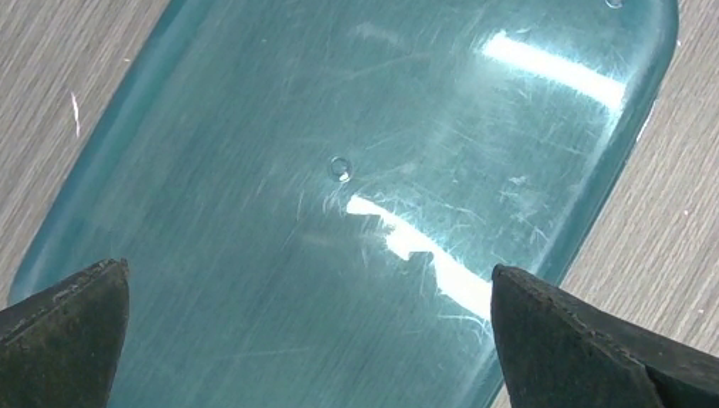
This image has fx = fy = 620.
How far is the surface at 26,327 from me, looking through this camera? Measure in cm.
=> 9.6
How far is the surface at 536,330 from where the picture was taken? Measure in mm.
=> 122
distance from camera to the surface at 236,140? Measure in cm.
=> 32.3
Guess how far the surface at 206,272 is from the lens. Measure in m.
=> 0.322
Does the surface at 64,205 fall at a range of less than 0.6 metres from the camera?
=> Yes.
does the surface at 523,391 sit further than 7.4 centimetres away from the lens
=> Yes.
